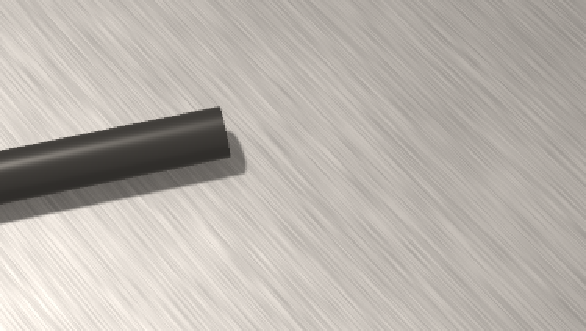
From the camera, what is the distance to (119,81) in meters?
0.837

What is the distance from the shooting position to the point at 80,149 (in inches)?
30.93

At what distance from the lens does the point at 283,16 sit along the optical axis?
0.855 meters

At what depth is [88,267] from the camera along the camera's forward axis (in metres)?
0.781
